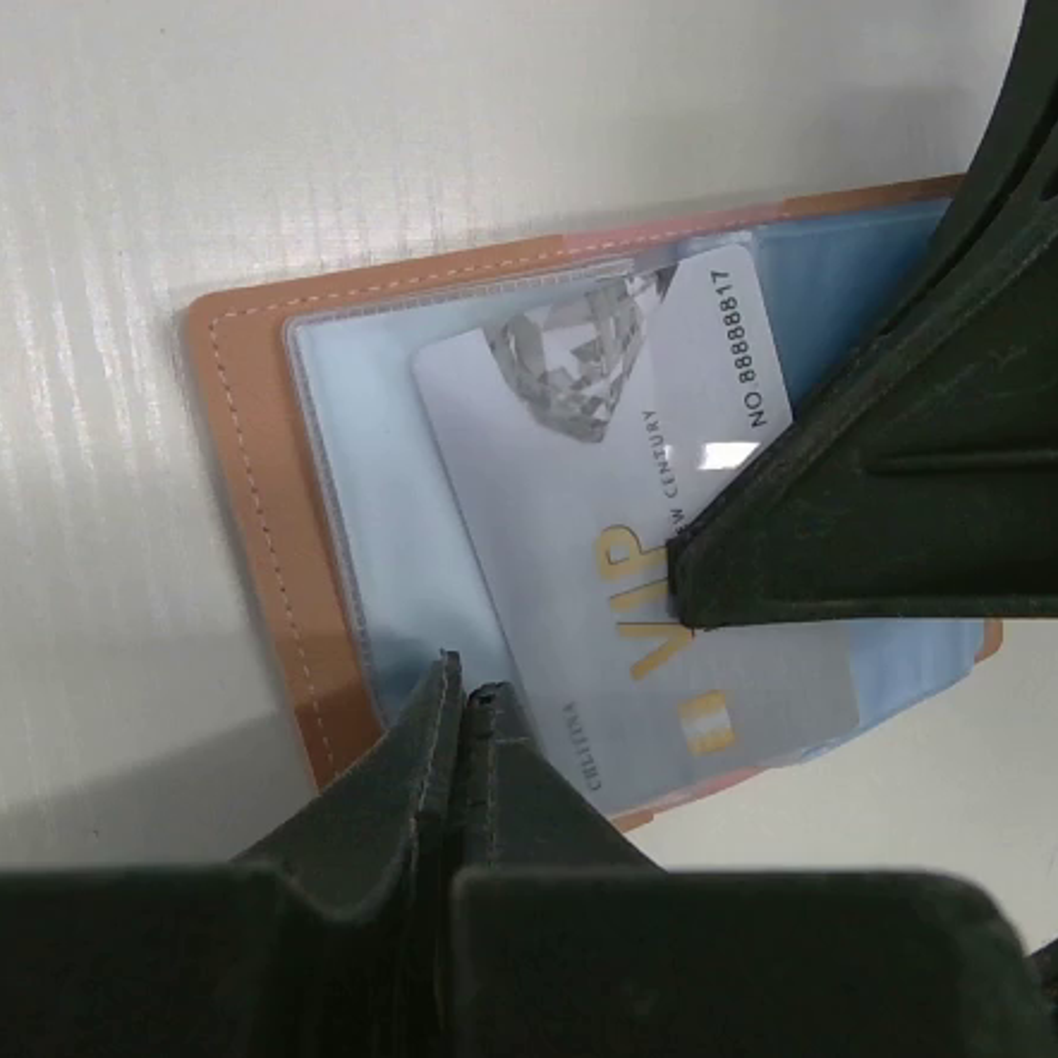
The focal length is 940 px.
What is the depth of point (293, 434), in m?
0.135
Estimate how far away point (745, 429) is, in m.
0.149
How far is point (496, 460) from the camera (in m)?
0.143
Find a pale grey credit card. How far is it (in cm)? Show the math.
Location: (592, 420)
Edge pixels: (577, 299), (729, 771)
Size in the image = √((729 − 577)² + (771 − 299)²) = 496 px
Physical size ≈ 8.2 cm
Depth = focal length × physical size / size in the image = 940 × 8.2 / 496 = 15.5 cm
